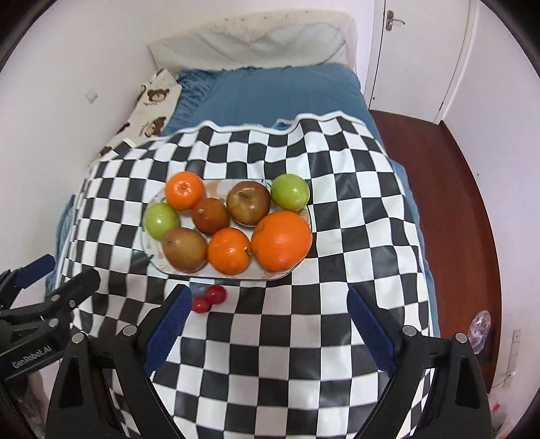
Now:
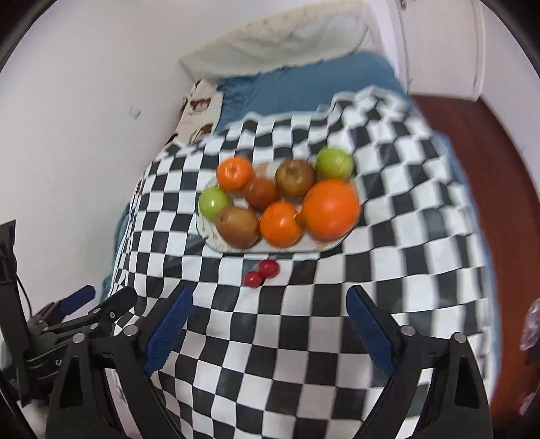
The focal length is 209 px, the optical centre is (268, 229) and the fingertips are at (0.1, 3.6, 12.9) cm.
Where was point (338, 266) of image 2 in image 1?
[287, 297]
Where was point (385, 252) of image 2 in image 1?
[335, 286]
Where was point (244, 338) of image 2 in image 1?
[195, 362]
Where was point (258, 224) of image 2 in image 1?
[205, 250]
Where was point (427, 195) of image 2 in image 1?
[383, 232]
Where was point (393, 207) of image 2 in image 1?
[347, 241]
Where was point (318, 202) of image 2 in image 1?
[269, 235]
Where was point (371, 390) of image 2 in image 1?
[321, 411]
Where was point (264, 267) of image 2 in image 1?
[211, 294]
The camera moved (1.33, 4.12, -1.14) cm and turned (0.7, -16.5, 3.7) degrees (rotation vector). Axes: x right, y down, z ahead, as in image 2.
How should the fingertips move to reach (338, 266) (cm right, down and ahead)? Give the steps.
Match in image 1: (287, 297)
Lens distortion: small
Without the rotation = (287, 297) rotated by (-0.7, 16.5, -3.7) degrees = (356, 302)
Parallax in y = 302 - 266 = 36 px
Pixels from centre = 302 - 229 = 73 px
Depth = (focal length · move down - pixels from centre · move ahead) / parallax = (209 · 4.12 - 73 · (-1.14)) / 36 = (861.08 - (-83.22)) / 36 = 944.3 / 36 = 26.2 cm
Right of the camera ≈ 9.2 cm
Down from the camera ≈ 4.8 cm
From the fingertips = (right, down, depth) - fingertips = (9.2, 4.8, 26.2) - (0.1, 3.6, 12.9) = (9.1, 1.2, 13.3) cm
Is that point where the fingertips would close? no
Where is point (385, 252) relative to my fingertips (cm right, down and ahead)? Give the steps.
Match in image 1: (335, 286)
Lens distortion: large, but it has little effect on this depth
Without the rotation = (335, 286) rotated by (-0.7, 16.5, -3.7) degrees = (415, 291)
Parallax in y = 291 - 252 = 39 px
Pixels from centre = 291 - 229 = 62 px
Depth = (focal length · move down - pixels from centre · move ahead) / parallax = (209 · 4.12 - 62 · (-1.14)) / 39 = (861.08 - (-70.68)) / 39 = 931.76 / 39 = 23.9 cm
Right of the camera ≈ 15.1 cm
Down from the camera ≈ 3.0 cm
From the fingertips = (right, down, depth) - fingertips = (15.1, 3.0, 23.9) - (0.1, 3.6, 12.9) = (15.0, -0.6, 11.0) cm
Is that point where the fingertips would close? no
